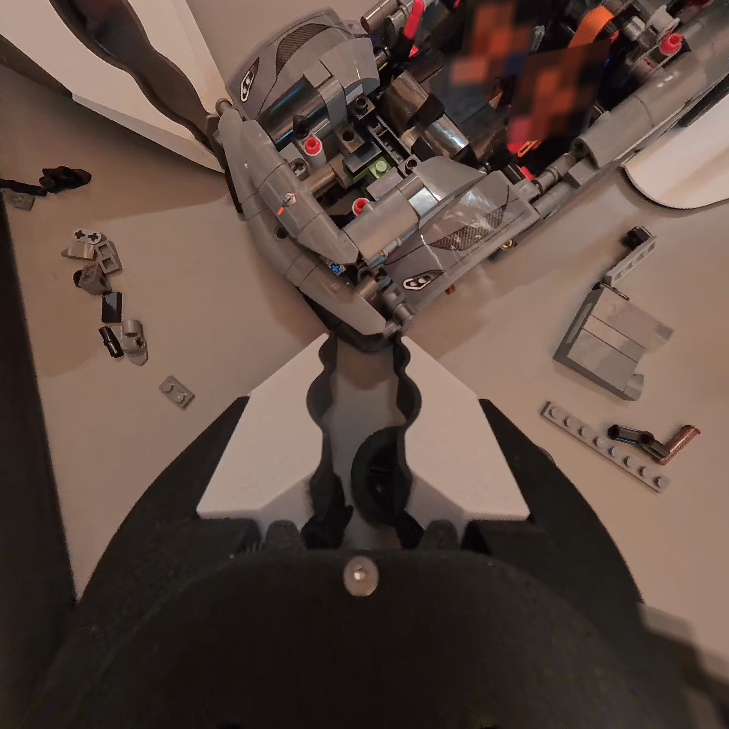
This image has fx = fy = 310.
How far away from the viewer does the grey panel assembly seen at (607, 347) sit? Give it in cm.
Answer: 14.6 centimetres
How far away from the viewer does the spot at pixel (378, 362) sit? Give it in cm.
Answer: 15.6 centimetres
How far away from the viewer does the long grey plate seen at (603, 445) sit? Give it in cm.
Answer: 14.4 centimetres
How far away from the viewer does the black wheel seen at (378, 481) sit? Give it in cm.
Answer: 14.6 centimetres
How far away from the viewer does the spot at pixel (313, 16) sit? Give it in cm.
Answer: 12.4 centimetres
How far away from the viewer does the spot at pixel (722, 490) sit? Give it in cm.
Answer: 14.5 centimetres
